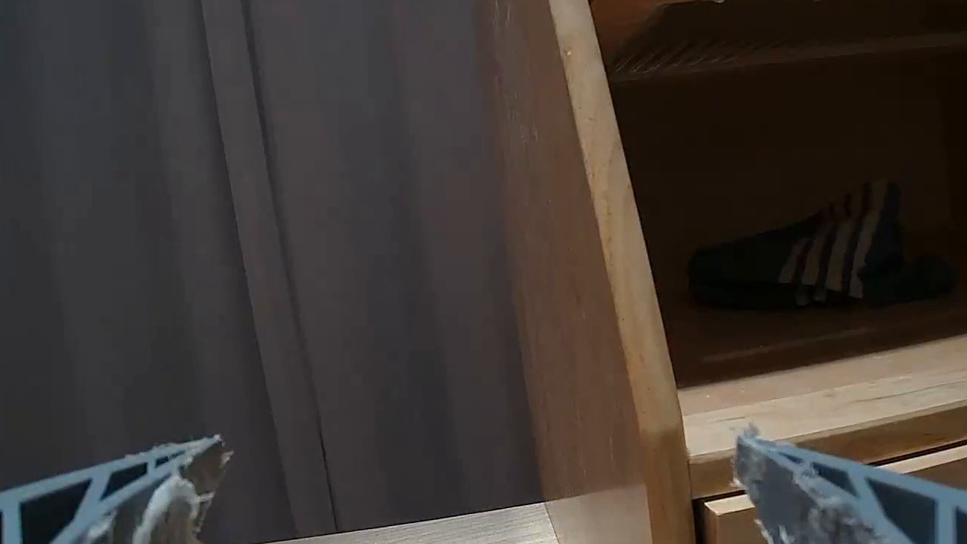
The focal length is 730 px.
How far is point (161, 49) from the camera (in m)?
1.018
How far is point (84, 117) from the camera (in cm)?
100.6
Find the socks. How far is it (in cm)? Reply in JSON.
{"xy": [818, 265], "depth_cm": 37.8}
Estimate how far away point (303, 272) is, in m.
1.027
